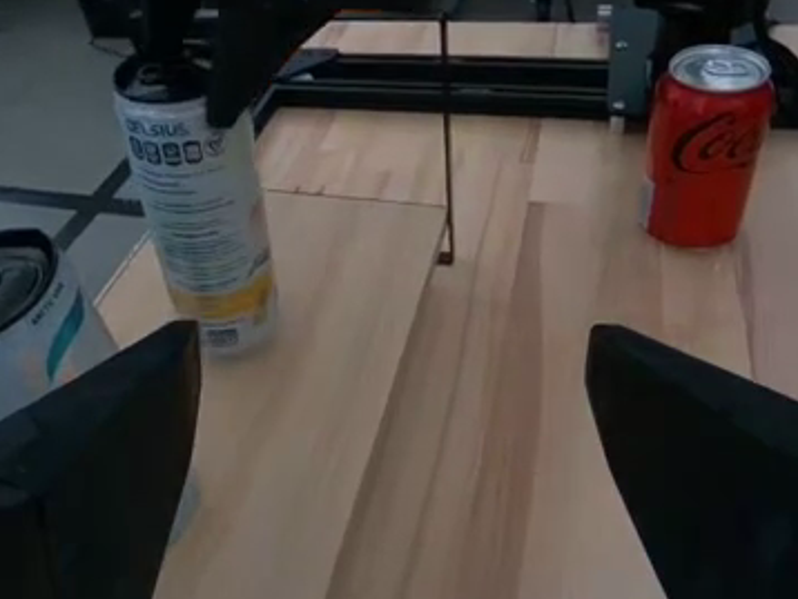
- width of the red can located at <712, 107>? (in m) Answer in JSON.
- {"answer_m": 0.062}
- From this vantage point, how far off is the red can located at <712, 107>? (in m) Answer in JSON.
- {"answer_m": 0.410}
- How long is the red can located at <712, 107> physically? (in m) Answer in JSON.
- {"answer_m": 0.131}
